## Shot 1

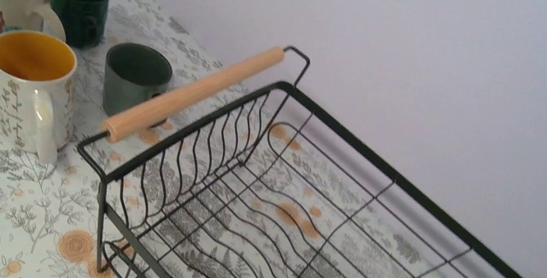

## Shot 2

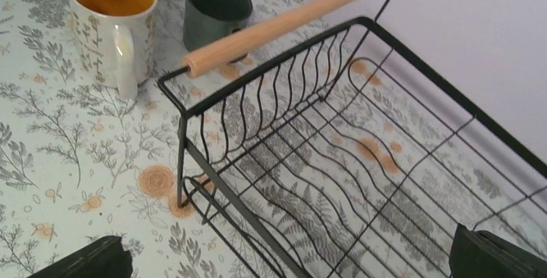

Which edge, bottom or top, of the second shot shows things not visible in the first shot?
bottom

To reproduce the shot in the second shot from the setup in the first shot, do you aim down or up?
down

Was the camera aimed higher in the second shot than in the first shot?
no

